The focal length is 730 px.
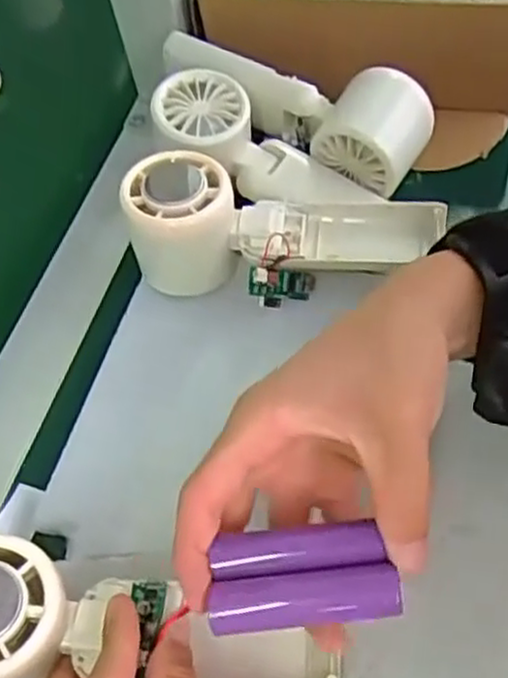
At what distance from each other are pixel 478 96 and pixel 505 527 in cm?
27.2

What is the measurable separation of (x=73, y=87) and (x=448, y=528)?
58.2cm

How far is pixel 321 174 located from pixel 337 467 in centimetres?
20.0

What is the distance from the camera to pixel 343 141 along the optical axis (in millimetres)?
404

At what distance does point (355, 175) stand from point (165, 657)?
0.913ft

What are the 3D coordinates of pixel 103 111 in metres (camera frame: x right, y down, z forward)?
(-0.143, -0.215, 0.739)

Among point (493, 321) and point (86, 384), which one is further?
point (86, 384)

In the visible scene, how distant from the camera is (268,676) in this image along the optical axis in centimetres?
28.2

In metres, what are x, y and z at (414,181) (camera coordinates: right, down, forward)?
(0.099, -0.094, 0.448)

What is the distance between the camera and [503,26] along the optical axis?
0.413 metres

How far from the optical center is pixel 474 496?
1.045 ft

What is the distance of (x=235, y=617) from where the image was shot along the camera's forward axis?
0.237 meters

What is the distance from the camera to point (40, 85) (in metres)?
0.729

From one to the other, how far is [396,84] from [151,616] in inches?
12.02

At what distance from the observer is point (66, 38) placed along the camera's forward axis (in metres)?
0.692

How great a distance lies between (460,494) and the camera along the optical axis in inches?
12.58

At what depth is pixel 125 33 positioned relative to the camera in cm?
48.0

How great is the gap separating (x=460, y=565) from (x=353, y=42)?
0.307m

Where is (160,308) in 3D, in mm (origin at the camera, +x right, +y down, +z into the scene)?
(-49, -14, 393)
